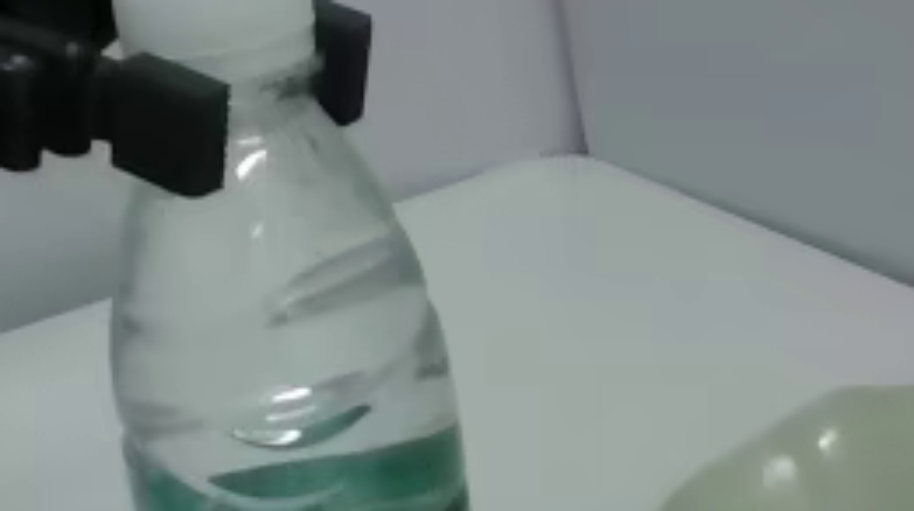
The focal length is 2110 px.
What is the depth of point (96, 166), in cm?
86.4
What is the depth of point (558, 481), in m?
0.634
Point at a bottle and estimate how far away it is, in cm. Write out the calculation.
Location: (281, 351)
Edge pixels: (130, 479), (458, 421)
Apparent size = √((458 − 130)² + (479 − 421)²) = 333 px
Real size ≈ 6.1 cm
Distance from the camera = focal length × real size ÷ apparent size = 2110 × 6.1 ÷ 333 = 38.7 cm
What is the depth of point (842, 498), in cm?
50.2
